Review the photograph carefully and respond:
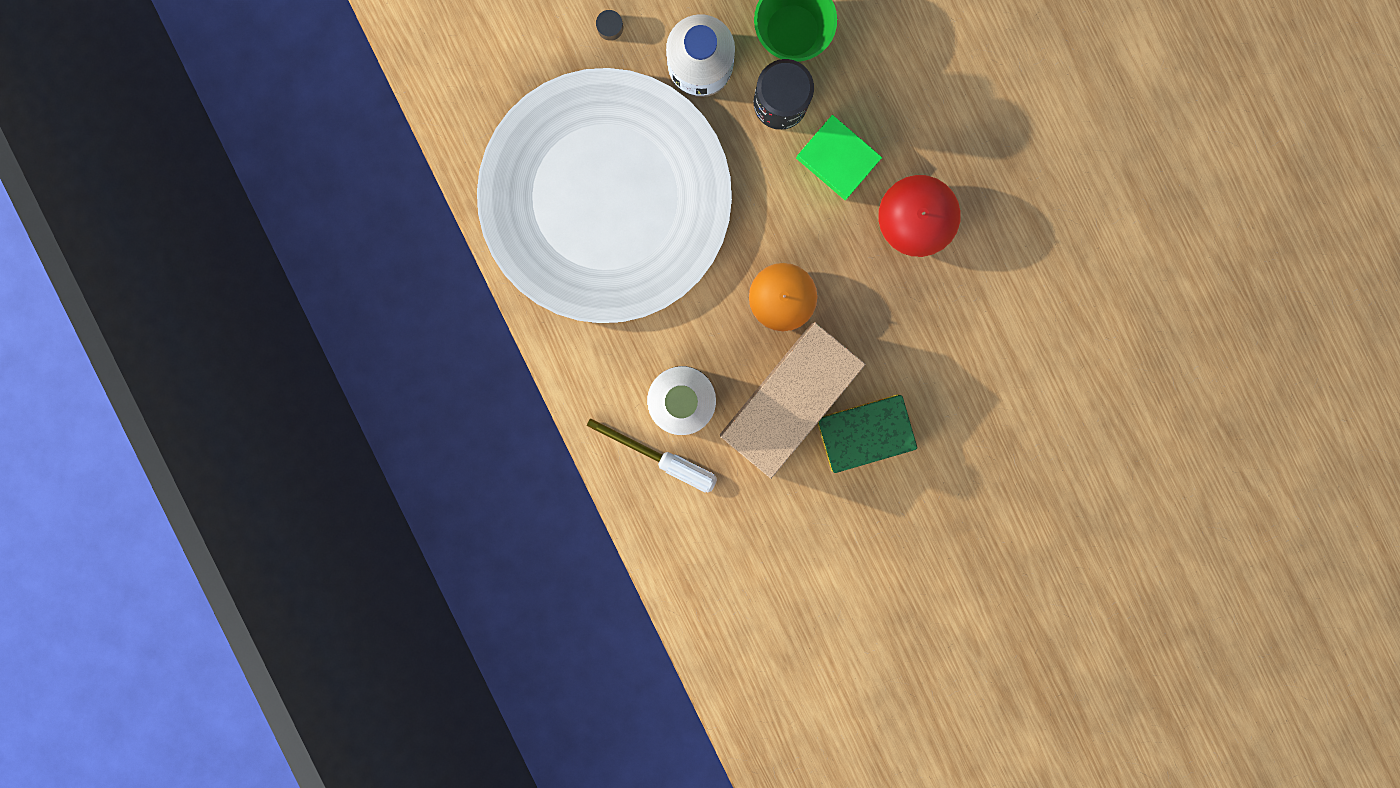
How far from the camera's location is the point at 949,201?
220.2 cm

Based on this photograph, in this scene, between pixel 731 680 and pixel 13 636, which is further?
pixel 13 636

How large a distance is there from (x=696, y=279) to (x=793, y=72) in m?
0.23

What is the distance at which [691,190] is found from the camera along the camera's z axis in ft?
7.40

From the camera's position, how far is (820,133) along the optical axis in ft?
7.31

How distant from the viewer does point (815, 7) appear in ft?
7.33

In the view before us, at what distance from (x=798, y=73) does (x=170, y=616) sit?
1.46 m

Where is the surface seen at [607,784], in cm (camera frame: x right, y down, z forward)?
(-12.7, 53.7, 318.2)

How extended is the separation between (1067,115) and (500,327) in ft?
3.68

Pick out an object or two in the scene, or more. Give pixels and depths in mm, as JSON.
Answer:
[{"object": "bottle", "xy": [681, 400], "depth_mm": 2096}, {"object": "screwdriver", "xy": [665, 460], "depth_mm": 2249}]

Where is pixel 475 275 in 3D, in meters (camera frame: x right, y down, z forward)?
(-0.308, -0.162, 3.170)

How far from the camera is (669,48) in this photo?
214.0 cm

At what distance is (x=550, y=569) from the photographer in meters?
3.18

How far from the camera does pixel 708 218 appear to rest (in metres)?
2.25

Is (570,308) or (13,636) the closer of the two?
(570,308)

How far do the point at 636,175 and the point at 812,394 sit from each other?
283 millimetres

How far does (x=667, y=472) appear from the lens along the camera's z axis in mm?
2257
